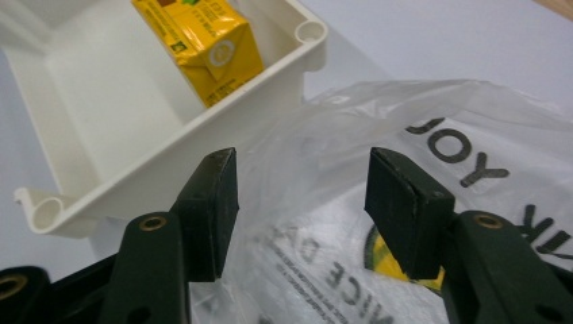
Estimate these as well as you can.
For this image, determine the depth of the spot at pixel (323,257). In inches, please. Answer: 7.7 inches
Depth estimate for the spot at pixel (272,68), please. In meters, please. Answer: 0.164 meters
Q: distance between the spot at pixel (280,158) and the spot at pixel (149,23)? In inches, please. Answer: 4.2 inches
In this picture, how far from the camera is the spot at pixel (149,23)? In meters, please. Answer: 0.155 meters
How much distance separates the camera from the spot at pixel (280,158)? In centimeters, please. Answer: 19.7 centimeters
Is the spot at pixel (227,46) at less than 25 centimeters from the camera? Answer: yes
